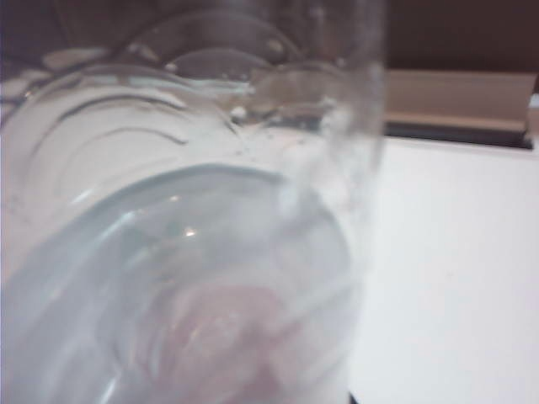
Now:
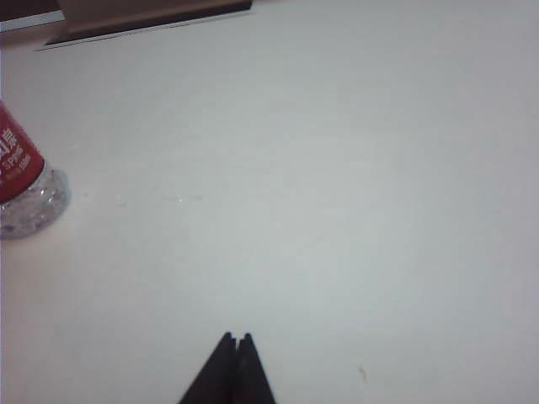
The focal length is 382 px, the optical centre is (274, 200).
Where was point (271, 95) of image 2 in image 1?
out of view
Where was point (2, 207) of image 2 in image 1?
out of view
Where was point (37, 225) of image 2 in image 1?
out of view
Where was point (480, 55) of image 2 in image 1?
out of view
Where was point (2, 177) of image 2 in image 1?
out of view
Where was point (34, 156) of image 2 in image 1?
out of view
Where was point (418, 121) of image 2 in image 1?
out of view
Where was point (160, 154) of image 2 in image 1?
out of view
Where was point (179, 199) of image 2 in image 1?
out of view
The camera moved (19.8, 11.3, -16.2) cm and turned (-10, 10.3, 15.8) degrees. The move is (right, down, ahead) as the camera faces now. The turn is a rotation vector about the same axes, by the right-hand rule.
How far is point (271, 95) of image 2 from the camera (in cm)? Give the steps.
In image 1: out of view, so can't triangulate
Depth ~ 37.1 cm
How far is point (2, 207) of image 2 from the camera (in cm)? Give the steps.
In image 1: out of view, so can't triangulate
Depth ~ 27.2 cm
